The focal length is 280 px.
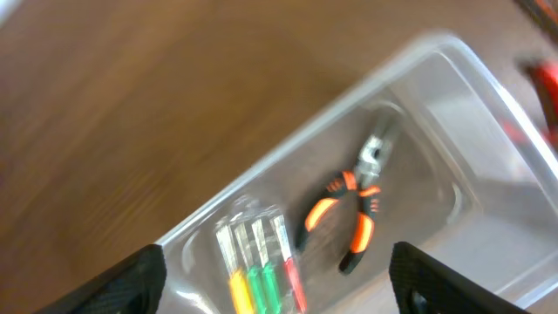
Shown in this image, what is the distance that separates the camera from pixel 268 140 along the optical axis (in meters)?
0.292

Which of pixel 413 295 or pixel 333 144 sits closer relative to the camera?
pixel 413 295

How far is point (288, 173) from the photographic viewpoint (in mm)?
293

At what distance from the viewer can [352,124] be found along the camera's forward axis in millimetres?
286

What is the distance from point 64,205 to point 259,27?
0.285m

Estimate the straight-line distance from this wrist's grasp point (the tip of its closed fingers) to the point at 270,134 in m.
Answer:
0.204

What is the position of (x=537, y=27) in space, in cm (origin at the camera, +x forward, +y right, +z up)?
(27.0, 24.7, 12.5)

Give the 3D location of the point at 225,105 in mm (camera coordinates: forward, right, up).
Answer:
(291, -57, 54)

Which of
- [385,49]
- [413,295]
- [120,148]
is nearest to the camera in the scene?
[413,295]

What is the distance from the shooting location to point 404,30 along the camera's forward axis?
277 mm

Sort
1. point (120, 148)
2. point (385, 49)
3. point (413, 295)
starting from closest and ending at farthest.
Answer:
point (413, 295) < point (385, 49) < point (120, 148)

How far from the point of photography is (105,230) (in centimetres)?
30.8

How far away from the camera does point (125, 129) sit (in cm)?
29.8

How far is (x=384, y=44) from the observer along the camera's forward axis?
0.915 feet

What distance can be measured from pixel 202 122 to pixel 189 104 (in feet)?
0.076

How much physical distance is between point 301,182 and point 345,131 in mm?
69

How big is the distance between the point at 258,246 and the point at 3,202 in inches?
11.36

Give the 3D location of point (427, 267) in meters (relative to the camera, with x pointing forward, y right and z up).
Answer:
(0.074, 0.039, -0.029)

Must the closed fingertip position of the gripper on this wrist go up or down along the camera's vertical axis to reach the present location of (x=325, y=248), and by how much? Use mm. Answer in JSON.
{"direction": "down", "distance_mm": 61}

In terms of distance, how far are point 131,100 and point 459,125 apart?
1.105 ft

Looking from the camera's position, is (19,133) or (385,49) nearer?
(385,49)

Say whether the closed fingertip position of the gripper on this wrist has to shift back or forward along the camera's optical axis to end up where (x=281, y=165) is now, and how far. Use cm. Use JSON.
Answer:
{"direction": "forward", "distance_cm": 19.7}

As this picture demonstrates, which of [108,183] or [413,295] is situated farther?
[108,183]

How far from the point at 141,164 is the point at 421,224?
30.0 cm

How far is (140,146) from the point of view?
29.9cm

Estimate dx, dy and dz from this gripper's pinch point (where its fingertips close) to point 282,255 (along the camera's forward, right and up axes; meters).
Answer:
(0.205, 0.003, -0.069)

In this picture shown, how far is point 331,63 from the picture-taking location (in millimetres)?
283
